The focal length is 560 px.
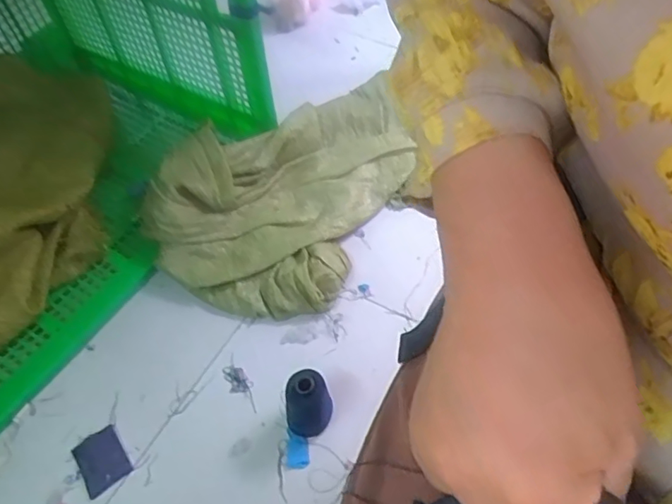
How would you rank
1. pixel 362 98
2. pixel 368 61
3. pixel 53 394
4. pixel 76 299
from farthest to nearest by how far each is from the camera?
pixel 368 61 > pixel 362 98 > pixel 76 299 > pixel 53 394

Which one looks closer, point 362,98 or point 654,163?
point 654,163

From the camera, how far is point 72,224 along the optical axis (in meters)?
0.920

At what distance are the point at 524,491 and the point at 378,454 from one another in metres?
0.147

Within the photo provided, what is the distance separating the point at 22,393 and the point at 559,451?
34.09 inches

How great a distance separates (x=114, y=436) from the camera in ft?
2.559

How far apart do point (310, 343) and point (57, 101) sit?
70.7cm

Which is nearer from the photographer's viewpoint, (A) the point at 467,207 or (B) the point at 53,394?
(A) the point at 467,207

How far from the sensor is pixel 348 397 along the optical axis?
0.814 meters

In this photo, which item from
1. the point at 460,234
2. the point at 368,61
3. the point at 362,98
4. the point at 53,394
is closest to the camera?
the point at 460,234

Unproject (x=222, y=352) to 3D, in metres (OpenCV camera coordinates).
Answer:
(-0.173, 0.152, 0.851)

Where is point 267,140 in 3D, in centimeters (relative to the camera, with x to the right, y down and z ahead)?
(-12.4, -20.3, 102.5)

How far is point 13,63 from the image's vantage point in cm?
105.8

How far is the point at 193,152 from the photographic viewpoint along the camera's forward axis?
0.902 metres

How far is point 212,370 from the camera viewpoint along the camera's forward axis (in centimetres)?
83.7

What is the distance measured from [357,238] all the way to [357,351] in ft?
0.668

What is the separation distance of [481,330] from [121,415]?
28.45 inches

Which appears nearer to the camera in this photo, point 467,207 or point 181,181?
point 467,207

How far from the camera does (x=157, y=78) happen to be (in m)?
1.109

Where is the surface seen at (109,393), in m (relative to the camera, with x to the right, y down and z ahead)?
(-0.329, 0.205, 0.813)

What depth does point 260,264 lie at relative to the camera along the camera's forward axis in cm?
89.1

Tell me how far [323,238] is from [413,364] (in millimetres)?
591

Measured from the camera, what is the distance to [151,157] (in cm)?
105.9
